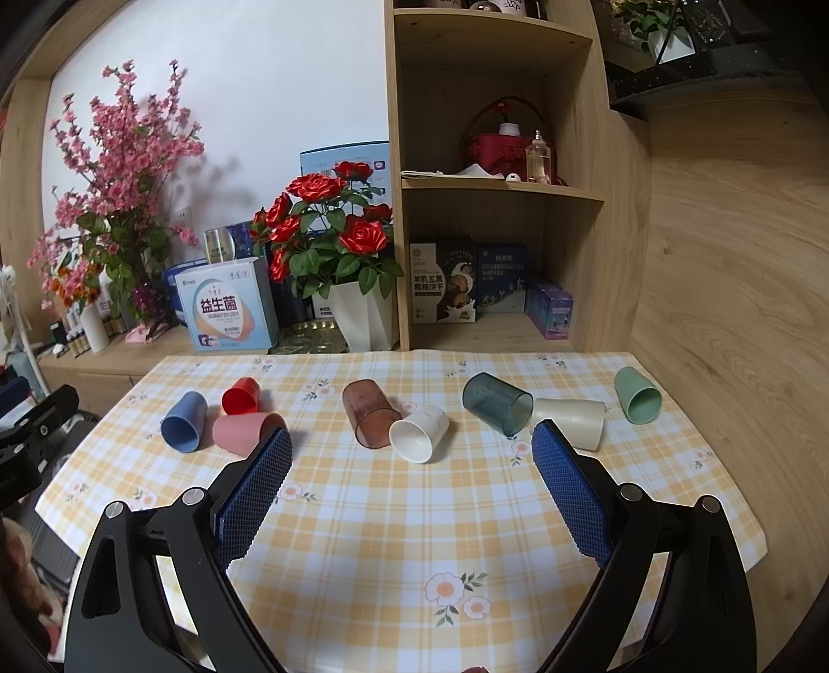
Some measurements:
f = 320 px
### Does the white cup at (415, 435) measure wider than 2.5 centimetres?
yep

### To reach the translucent brown cup at (369, 410), which way would the pink cup at (237, 435) need to slide across the image, right or left?
right

### Does the translucent brown cup at (369, 410) come in wider than 3 centimetres?
yep

### To place the red cup at (240, 400) at the translucent brown cup at (369, 410), which direction across the image would it travel, left or right?
right

### in the image, relative to the white cup at (415, 435), is the red cup at (240, 400) left or right?
left

